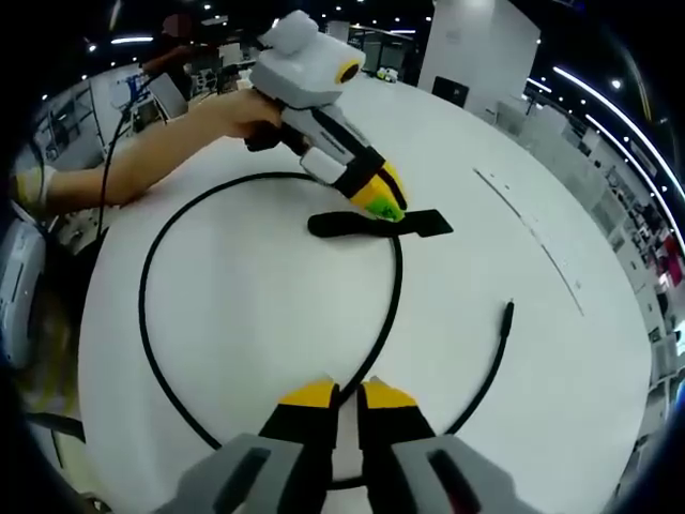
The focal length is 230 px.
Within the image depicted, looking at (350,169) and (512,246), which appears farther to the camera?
(512,246)

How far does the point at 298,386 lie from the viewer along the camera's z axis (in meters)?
0.12

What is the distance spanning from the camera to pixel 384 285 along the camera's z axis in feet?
0.54

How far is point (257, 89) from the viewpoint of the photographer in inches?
5.00

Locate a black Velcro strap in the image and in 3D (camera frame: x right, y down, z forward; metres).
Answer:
[423,223], at (0.077, -0.048, 0.210)

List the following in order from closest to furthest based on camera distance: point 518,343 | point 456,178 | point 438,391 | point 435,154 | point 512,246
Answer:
point 438,391 → point 518,343 → point 512,246 → point 456,178 → point 435,154

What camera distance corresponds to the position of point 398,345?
0.457ft

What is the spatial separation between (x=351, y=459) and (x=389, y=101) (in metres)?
0.80

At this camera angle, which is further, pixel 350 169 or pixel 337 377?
pixel 350 169

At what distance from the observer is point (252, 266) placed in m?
0.16

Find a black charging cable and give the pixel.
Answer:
(142, 311)

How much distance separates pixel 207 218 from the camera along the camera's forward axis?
0.609 feet

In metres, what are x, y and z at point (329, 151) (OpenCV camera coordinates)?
(-0.012, -0.089, 0.149)

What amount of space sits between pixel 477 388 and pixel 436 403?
1.41 inches

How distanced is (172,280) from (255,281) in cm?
7.6

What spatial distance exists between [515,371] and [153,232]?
1.183ft

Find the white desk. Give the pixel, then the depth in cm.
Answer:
[267, 311], 14.3 cm

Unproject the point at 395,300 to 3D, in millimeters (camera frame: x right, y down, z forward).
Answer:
(35, 20, 156)

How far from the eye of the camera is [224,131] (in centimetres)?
16.2

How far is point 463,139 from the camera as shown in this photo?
419 millimetres
